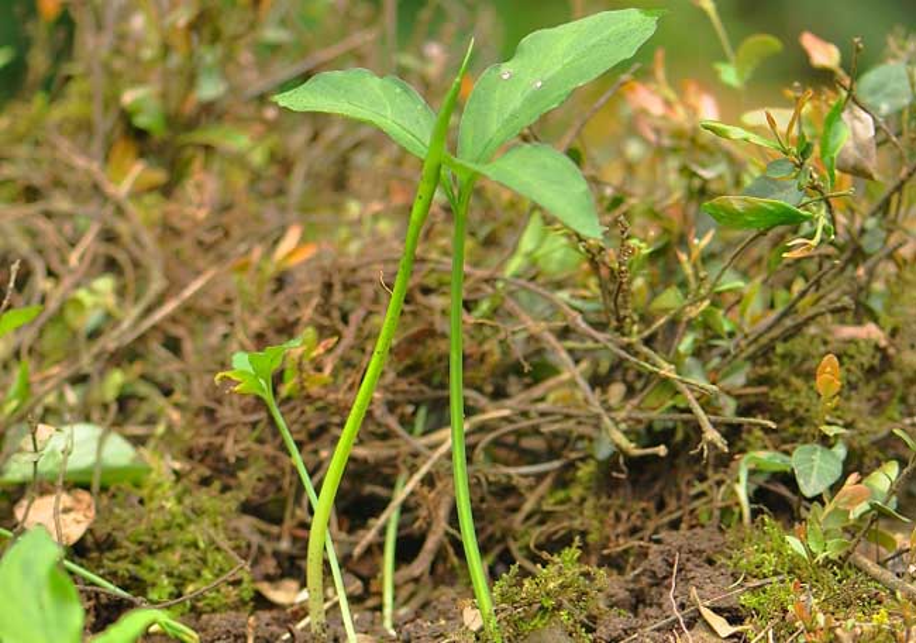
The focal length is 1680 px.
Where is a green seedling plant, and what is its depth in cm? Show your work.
Pixel: (458, 179)
Opposite edges: (323, 632), (530, 35)
Apparent size = √((530 - 323)² + (632 - 35)²) = 632 px
Physical size ≈ 13.7 cm
Distance from the camera = focal length × physical size / apparent size = 1680 × 13.7 / 632 = 36.4 cm
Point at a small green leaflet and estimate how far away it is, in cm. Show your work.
Pixel: (546, 76)
Opposite edges: (458, 137), (647, 11)
Apparent size = √((647 - 458)² + (137 - 11)²) = 227 px
Physical size ≈ 4.9 cm
Distance from the camera = focal length × physical size / apparent size = 1680 × 4.9 / 227 = 36.3 cm
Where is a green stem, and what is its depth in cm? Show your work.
Pixel: (378, 358)
Opposite edges: (314, 633), (471, 41)
Apparent size = √((471 - 314)² + (633 - 41)²) = 612 px
Physical size ≈ 13.7 cm
Distance from the camera = focal length × physical size / apparent size = 1680 × 13.7 / 612 = 37.6 cm
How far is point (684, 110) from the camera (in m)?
0.538
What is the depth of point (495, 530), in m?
0.469
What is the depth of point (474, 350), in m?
0.494
